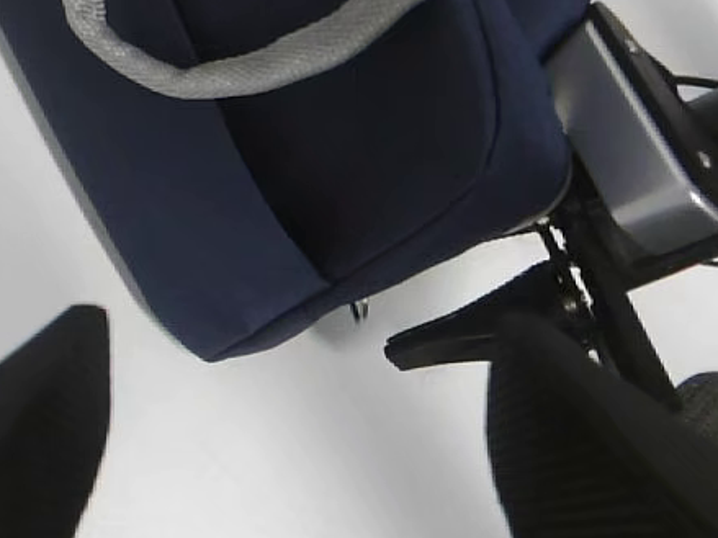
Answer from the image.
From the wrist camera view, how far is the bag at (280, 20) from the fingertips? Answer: Roughly 14.6 cm
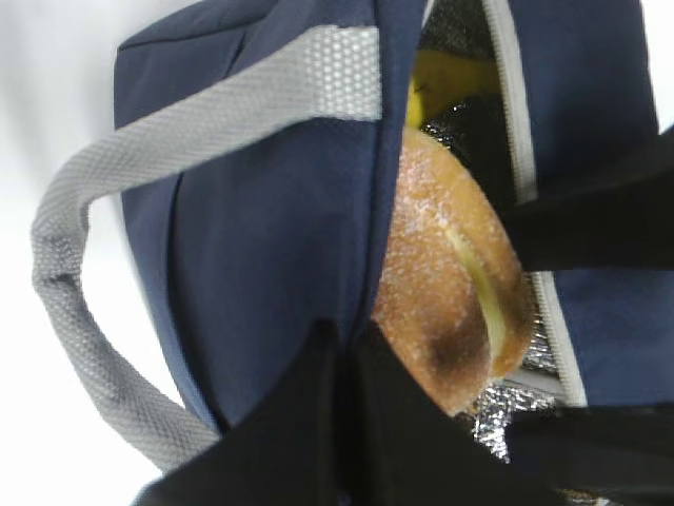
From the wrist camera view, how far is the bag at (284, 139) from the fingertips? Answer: Roughly 5.7 cm
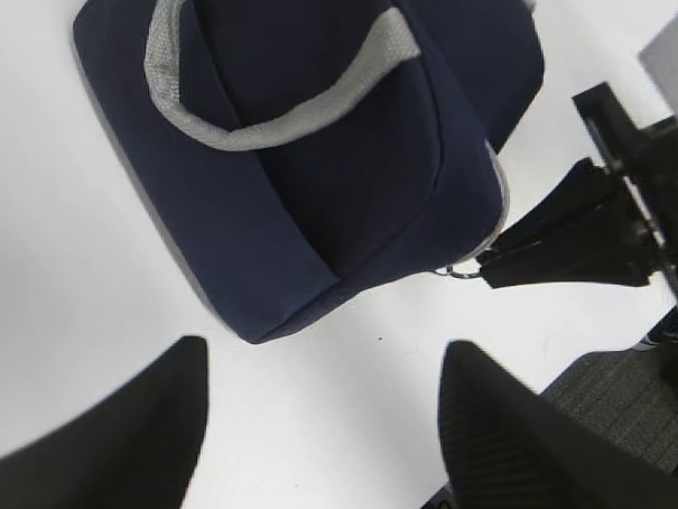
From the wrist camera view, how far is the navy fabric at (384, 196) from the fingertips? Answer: Roughly 12.1 cm
